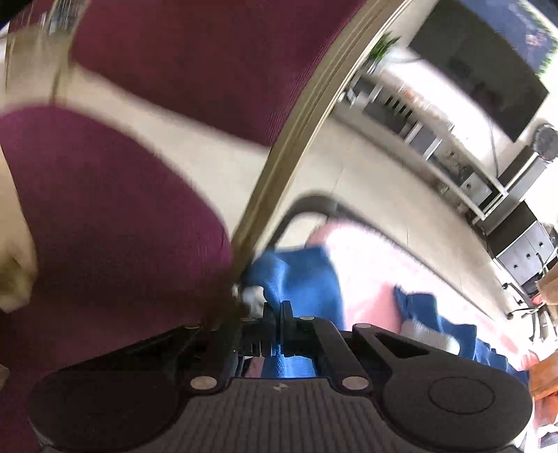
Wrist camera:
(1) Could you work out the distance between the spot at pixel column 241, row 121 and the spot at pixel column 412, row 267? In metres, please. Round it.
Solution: Roughly 0.27 meters
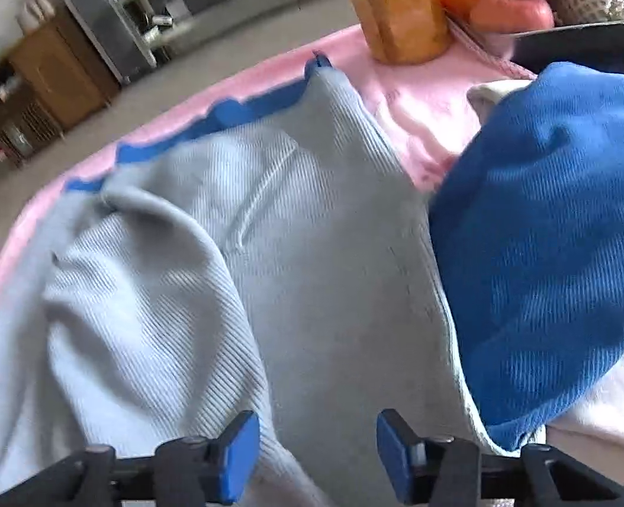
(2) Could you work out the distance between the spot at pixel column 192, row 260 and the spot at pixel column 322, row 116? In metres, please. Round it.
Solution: Roughly 0.16 meters
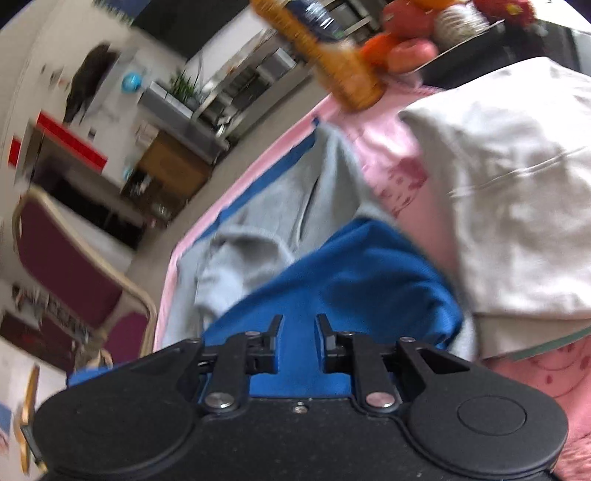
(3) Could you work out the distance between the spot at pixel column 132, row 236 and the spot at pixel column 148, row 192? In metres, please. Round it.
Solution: Roughly 1.73 meters
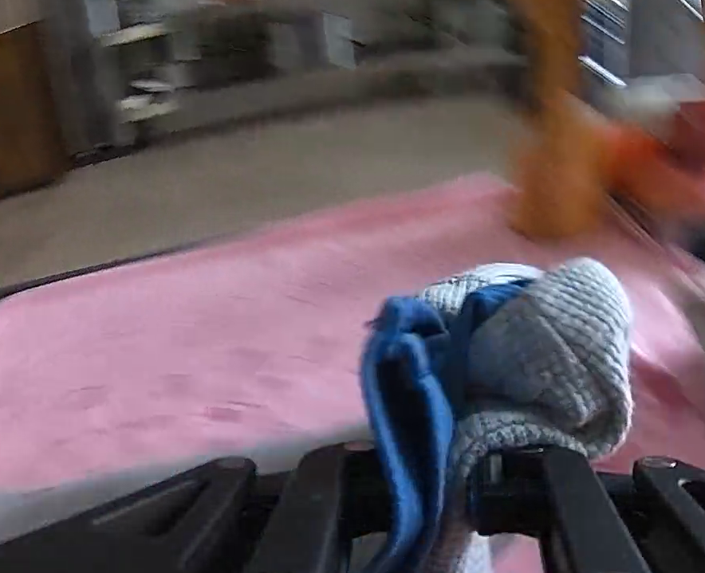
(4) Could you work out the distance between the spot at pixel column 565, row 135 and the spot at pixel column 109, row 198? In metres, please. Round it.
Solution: Roughly 1.80 meters
